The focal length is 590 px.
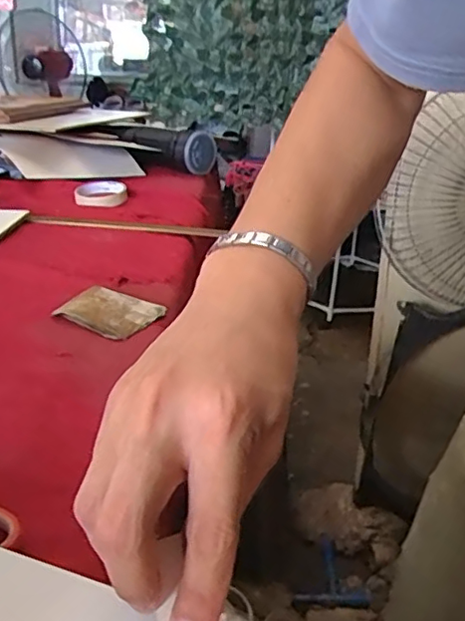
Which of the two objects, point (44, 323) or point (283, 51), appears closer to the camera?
point (44, 323)

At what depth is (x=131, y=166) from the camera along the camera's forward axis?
48.23 inches

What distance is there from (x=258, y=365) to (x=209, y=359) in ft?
0.067

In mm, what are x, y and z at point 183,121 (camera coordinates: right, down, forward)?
(-171, -663, 2057)

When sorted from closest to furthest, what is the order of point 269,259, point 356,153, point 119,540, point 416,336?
point 119,540
point 269,259
point 356,153
point 416,336

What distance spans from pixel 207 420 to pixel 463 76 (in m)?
0.244

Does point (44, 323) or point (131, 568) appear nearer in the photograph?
point (131, 568)

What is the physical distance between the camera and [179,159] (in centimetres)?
120.2

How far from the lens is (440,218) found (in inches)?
40.25

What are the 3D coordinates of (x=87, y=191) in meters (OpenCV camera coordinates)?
(-0.244, -0.199, 0.993)

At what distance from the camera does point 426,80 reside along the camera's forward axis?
13.19 inches

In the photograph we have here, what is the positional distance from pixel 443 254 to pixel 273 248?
83.8 cm

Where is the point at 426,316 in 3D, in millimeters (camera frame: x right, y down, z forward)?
(355, 11, 1079)

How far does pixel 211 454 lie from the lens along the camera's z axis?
0.705 ft

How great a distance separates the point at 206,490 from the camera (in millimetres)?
218

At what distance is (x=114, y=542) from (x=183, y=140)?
107.7 cm

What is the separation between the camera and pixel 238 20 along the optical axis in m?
1.928

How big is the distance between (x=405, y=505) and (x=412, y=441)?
0.152 meters

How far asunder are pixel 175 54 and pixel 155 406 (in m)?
1.986

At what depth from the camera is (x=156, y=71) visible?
79.31 inches

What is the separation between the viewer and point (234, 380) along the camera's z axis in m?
0.225

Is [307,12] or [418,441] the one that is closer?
[418,441]

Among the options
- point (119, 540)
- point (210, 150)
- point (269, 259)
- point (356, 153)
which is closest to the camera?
point (119, 540)
